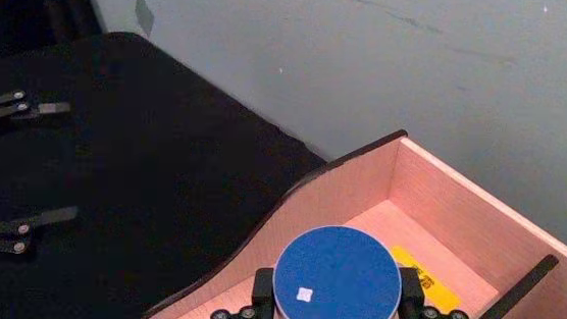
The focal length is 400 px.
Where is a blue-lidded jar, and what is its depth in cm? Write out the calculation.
Location: (338, 283)
Endpoints: (273, 284), (401, 284)
Size in the image = 401 − 273 = 128 px
Physical size ≈ 4.6 cm
Distance = focal length × physical size ÷ size in the image = 400 × 4.6 ÷ 128 = 14.4 cm
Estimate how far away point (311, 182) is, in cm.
22.0
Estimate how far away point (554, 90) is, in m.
0.243
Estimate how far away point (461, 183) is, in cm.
22.4
